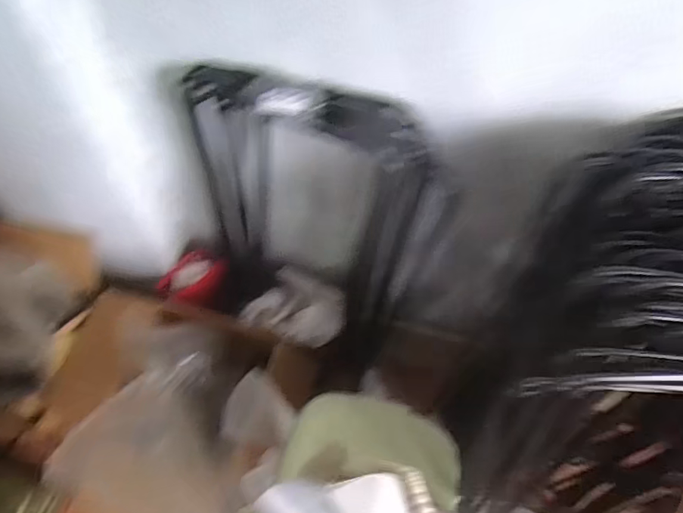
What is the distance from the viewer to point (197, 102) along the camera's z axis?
721 mm

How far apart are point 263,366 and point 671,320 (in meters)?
0.792

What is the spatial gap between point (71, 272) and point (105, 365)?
246 millimetres

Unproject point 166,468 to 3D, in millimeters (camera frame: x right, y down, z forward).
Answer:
(-350, 424, 934)

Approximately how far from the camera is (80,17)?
65.6cm

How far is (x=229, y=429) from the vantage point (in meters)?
0.977

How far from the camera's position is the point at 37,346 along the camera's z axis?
3.328 feet

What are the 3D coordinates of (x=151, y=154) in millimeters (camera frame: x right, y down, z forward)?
(-373, -201, 917)

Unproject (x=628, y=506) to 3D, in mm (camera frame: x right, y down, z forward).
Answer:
(656, 570, 1069)

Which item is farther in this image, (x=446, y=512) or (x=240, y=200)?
(x=240, y=200)

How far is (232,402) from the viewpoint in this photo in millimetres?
980

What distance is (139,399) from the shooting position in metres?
0.896

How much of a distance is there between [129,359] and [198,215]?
0.389 metres

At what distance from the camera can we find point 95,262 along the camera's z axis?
1049 millimetres

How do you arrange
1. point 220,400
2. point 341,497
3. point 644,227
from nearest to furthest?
point 341,497
point 644,227
point 220,400

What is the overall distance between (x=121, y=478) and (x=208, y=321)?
0.348m

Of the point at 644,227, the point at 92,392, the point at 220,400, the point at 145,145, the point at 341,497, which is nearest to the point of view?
the point at 341,497

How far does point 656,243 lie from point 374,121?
0.391 metres

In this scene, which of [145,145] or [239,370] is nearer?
[145,145]

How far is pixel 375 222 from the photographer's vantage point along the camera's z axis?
2.821 ft

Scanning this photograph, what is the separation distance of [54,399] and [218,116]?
774mm

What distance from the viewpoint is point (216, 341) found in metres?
1.059
